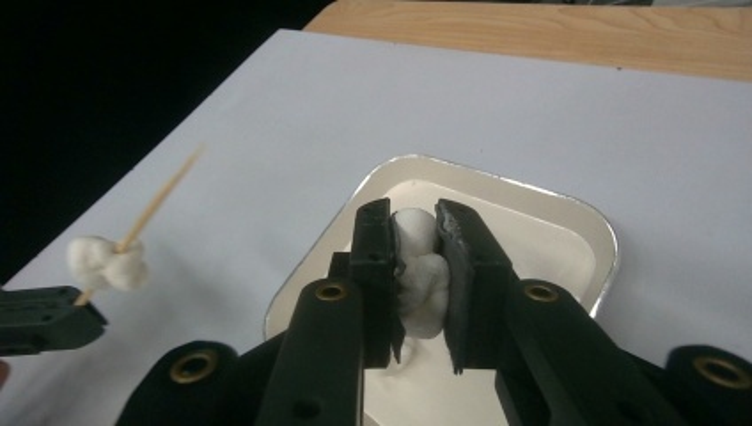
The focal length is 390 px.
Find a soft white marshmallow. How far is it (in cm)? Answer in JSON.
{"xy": [417, 270], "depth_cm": 8.9}
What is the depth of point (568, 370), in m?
0.053
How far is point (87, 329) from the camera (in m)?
0.162
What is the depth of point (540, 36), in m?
0.332
